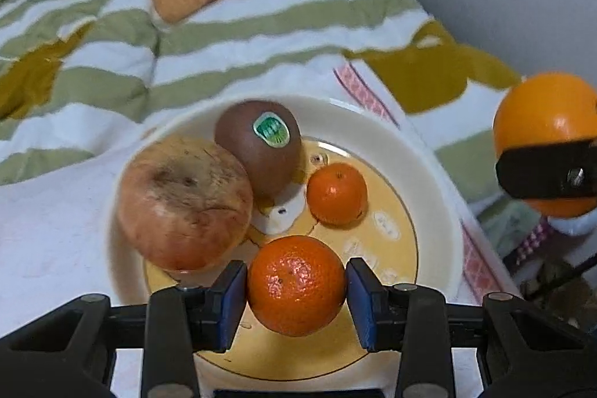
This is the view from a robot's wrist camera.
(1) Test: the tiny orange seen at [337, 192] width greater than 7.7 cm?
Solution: no
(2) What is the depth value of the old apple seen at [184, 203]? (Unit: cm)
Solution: Estimated at 19.5 cm.
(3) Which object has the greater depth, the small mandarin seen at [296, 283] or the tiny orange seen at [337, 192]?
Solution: The tiny orange is further.
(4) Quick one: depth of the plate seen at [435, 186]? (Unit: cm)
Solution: I'd estimate 25.1 cm.
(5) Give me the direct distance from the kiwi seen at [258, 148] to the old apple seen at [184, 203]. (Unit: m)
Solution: Just about 0.064 m.
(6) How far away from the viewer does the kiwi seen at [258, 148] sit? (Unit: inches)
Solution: About 9.6 in from the camera.
